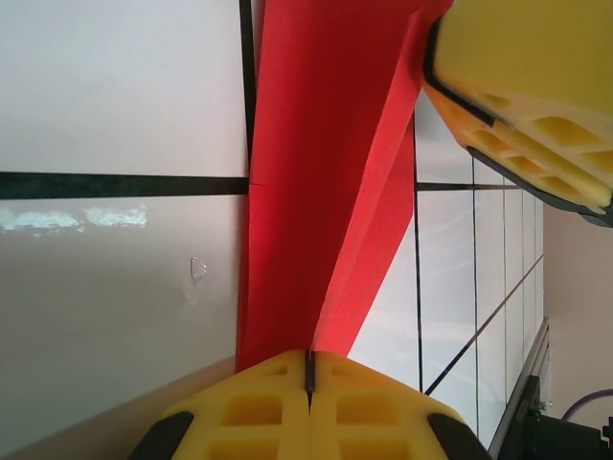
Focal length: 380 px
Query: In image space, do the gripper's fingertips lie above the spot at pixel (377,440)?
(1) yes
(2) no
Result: 1
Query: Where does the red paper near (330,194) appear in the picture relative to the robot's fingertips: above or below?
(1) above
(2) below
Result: 1
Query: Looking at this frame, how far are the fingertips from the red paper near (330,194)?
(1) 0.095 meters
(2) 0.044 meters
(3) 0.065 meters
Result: 2
